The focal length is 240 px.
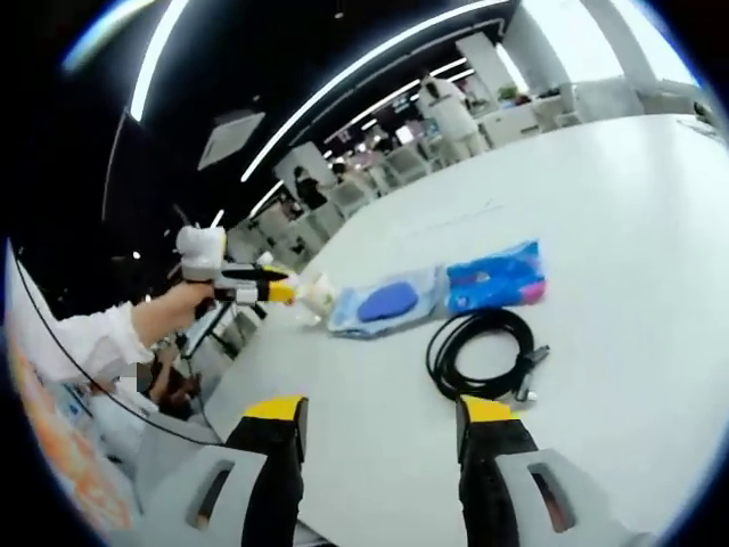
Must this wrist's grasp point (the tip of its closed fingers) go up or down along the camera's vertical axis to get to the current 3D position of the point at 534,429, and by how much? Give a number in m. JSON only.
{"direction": "down", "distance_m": 0.057}

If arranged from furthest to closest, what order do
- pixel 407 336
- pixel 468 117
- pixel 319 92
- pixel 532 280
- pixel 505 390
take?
pixel 319 92 > pixel 468 117 > pixel 407 336 > pixel 532 280 > pixel 505 390

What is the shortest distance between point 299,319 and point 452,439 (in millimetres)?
470

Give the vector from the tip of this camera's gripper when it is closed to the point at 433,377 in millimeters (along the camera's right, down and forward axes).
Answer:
(44, 36, 94)

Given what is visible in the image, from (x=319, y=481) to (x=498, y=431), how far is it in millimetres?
228

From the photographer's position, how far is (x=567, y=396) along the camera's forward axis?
134 mm

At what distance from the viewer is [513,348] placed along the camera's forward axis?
0.669 feet

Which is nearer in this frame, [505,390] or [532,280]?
[505,390]

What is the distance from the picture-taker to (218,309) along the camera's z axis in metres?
0.60

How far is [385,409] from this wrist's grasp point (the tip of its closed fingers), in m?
0.14

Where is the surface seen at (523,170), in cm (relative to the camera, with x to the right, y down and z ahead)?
(38.9, -30.6, 50.3)

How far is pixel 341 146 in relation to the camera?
128.33 inches

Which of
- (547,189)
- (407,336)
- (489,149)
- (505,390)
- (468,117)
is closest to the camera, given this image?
(505,390)

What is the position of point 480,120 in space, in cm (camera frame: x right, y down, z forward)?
(127.1, -204.2, 226.7)

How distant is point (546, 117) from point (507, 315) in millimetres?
3441

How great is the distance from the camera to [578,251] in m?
0.23

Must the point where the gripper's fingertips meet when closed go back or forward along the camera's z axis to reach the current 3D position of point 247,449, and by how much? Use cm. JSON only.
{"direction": "back", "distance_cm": 7.0}

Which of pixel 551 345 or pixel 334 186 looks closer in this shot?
pixel 551 345

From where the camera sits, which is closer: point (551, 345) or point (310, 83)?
point (551, 345)

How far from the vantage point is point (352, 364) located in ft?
1.07

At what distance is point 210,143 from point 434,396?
3.36 m

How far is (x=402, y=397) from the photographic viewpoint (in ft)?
0.78

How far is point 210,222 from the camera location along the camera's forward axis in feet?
15.05

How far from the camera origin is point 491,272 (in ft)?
0.93

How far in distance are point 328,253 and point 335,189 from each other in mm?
2322

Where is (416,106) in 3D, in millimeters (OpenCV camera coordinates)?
(525, -2409, 2565)

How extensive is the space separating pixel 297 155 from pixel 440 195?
5180 mm
